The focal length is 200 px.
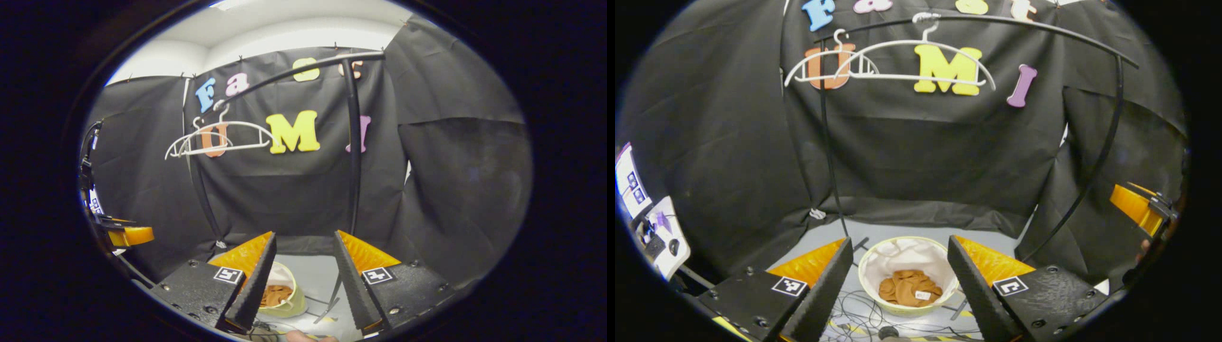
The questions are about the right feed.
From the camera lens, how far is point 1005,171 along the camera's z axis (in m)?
1.065

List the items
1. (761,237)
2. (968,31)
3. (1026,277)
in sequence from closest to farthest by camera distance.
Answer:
(1026,277)
(968,31)
(761,237)

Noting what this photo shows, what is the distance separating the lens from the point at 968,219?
133.5 cm

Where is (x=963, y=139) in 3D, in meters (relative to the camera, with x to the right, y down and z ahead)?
(0.247, -0.192, 1.005)

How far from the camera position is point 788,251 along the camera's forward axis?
3.466ft

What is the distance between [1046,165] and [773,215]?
5.852 ft

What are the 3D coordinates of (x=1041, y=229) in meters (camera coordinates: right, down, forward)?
(0.755, 0.413, 0.948)

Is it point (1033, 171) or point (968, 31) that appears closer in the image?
point (968, 31)

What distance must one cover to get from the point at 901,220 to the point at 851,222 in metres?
0.406

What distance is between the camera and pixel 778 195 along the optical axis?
990mm

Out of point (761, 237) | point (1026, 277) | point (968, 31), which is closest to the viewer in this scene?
point (1026, 277)

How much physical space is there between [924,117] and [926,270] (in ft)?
2.790

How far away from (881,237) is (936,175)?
657mm

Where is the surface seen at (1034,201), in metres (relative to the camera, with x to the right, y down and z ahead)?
(0.778, 0.243, 1.105)

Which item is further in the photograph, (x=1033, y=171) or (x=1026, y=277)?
(x=1033, y=171)

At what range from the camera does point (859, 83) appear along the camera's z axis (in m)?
0.847

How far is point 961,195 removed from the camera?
1.248 m

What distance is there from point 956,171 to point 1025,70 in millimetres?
765

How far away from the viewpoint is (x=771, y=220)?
975mm

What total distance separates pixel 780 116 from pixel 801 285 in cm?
116.2

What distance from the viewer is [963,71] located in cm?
79.2

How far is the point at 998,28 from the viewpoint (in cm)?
62.0

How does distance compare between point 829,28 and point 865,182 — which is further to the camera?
point 865,182
